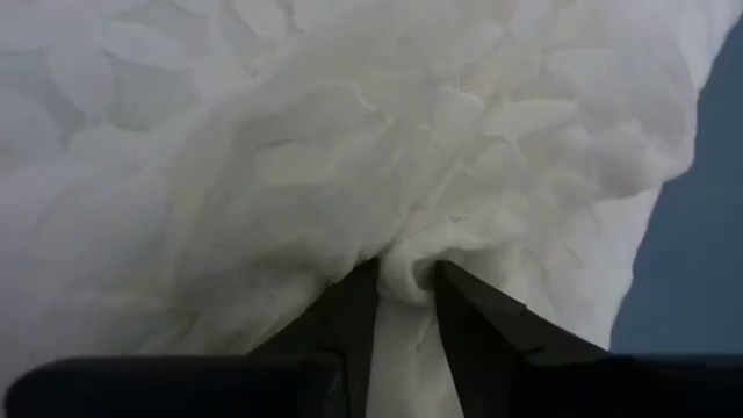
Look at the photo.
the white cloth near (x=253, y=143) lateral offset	left 3.9 cm
